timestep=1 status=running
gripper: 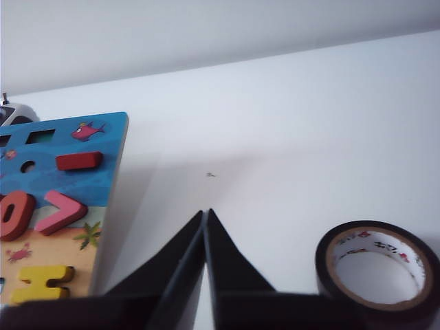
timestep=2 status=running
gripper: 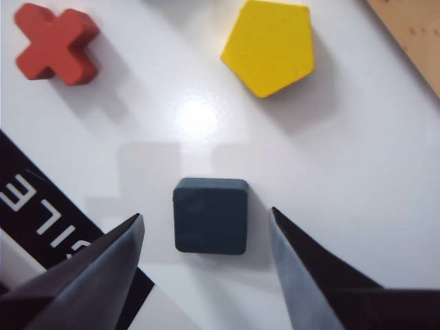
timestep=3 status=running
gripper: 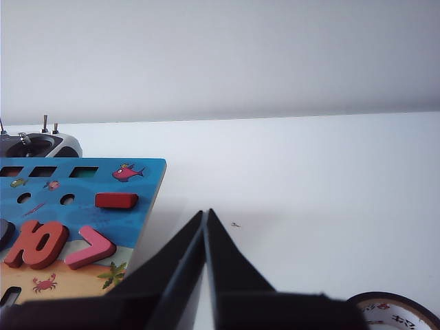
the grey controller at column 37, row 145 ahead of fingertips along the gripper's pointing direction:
25cm.
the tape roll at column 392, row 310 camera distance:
19cm.
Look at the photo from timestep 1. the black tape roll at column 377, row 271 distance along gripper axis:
3cm.
